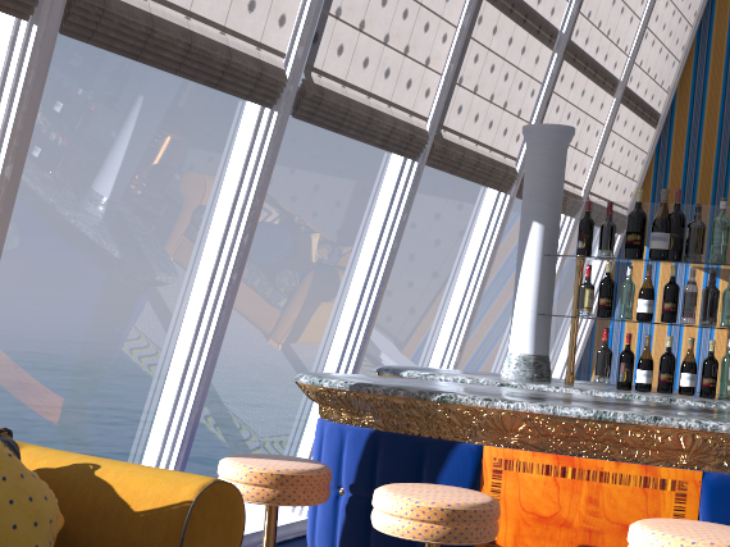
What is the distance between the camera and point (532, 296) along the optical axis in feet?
16.7

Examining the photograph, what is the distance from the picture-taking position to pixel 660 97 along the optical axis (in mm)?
10037

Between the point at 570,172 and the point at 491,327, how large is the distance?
22.6m

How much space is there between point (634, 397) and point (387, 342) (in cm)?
2451

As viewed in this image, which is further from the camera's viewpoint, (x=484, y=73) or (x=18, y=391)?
(x=18, y=391)

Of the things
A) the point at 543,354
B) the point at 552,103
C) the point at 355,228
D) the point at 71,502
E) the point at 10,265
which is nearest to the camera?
the point at 71,502

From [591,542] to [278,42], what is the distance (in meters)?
2.45

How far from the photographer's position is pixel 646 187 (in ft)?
33.9

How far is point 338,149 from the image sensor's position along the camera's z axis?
27956 mm

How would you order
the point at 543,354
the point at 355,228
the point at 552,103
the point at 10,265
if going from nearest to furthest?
1. the point at 543,354
2. the point at 552,103
3. the point at 10,265
4. the point at 355,228

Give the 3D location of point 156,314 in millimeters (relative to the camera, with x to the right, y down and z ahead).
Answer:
(-4728, 926, 25581)

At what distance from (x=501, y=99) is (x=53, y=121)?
18.8 m

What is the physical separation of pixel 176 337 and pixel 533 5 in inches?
781

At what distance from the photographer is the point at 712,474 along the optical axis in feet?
11.9

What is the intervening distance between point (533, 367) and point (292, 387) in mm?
22969

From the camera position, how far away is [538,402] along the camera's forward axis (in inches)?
147

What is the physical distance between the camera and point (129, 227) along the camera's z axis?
2508cm

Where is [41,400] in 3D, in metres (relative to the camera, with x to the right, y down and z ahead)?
(-7.05, 2.75, 24.27)

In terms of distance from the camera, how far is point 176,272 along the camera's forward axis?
84.6 feet

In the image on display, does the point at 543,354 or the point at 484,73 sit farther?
the point at 484,73

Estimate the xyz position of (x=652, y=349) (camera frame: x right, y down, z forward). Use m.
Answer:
(1.24, 0.33, 5.00)

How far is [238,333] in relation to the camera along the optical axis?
1056 inches

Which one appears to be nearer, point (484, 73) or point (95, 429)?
point (484, 73)
